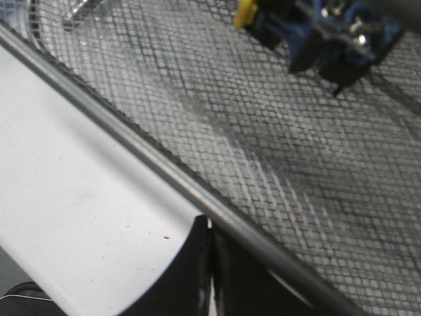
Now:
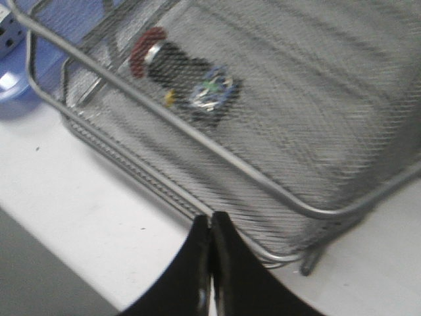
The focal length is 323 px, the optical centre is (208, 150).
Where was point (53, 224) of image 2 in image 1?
[17, 219]
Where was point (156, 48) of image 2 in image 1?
out of view
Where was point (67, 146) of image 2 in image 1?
[46, 94]
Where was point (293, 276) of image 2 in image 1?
out of view
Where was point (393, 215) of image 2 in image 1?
out of view
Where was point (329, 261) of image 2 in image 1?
out of view
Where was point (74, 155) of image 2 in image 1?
[56, 108]
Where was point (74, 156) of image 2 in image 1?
[56, 110]
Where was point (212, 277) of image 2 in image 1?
on the gripper
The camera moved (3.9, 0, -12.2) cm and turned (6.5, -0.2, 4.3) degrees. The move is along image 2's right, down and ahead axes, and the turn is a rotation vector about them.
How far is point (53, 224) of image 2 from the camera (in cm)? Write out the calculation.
In image 1: (17, 219)
Lens distortion: small
Corrected for the turn = (17, 219) rotated by (-6.5, 0.2, -4.3) degrees = (19, 273)
Shift in y = 273 - 224 = 49 px
Pixels from centre = 273 - 150 = 123 px
Depth = (focal length · move down - pixels from centre · move ahead) / shift = (323 · 0 - 123 · (-12.2)) / 49 = (0 - (-1500.6)) / 49 = 1500.6 / 49 = 30.6 cm
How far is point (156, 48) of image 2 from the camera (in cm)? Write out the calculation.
In image 1: out of view, so can't triangulate
Estimated depth ≈ 21.9 cm
